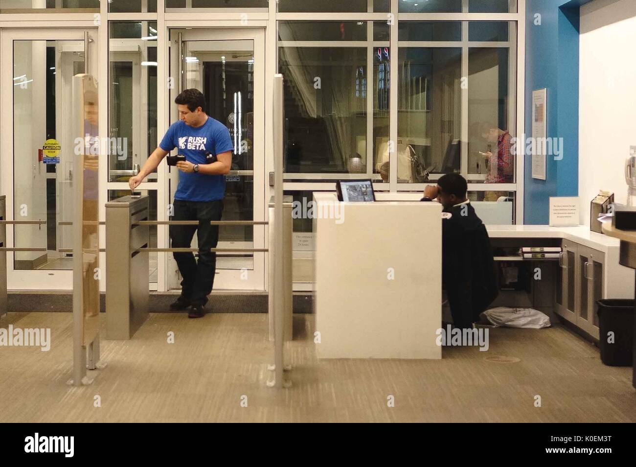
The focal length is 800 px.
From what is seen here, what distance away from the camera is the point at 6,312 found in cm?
640

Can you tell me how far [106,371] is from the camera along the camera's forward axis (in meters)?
4.80

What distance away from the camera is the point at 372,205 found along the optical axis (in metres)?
5.01

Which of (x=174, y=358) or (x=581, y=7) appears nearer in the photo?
(x=174, y=358)

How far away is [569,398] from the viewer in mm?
4301

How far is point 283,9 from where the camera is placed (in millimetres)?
7223

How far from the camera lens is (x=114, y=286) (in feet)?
18.6

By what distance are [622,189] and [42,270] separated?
5.16m

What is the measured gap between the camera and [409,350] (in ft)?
16.7

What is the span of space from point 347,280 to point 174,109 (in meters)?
3.10

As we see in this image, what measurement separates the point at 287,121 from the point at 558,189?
97.0 inches

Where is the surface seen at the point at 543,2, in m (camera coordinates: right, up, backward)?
(1.91, 1.96, -6.83)

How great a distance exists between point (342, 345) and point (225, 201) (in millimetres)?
2829

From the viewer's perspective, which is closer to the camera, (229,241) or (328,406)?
(328,406)

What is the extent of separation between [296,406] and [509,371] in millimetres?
1444

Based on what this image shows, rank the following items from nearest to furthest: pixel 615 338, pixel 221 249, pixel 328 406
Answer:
pixel 328 406
pixel 615 338
pixel 221 249

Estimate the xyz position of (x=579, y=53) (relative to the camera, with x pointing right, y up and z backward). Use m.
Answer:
(2.11, 1.45, -6.48)

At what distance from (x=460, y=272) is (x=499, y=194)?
7.40 ft

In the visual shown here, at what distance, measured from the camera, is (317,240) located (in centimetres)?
502

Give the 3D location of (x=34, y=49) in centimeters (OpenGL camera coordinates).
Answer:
(-261, 169, -743)

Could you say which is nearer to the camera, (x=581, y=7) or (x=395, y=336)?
(x=395, y=336)

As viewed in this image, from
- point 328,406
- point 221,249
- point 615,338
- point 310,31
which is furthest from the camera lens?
point 310,31

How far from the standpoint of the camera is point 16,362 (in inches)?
197
